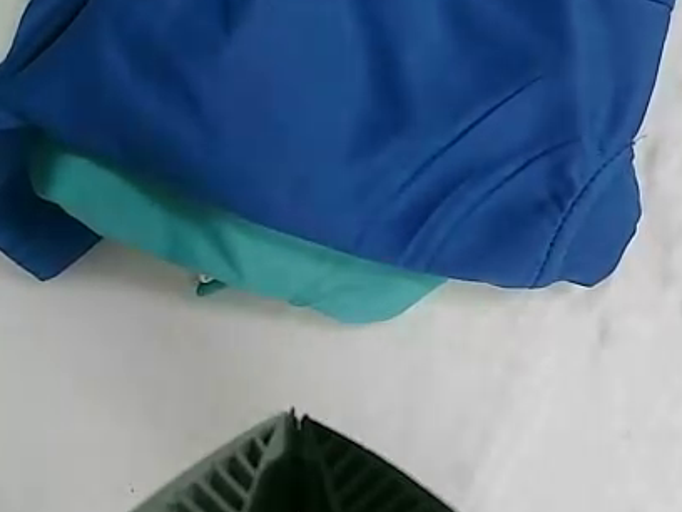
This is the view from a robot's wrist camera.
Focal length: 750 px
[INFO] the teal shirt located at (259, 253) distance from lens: 27 centimeters.
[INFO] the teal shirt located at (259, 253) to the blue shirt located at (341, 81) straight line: 7 centimeters.
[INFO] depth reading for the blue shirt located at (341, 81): 25 centimeters.
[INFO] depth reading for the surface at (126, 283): 32 centimeters.
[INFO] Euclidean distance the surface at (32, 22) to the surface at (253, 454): 22 centimeters.
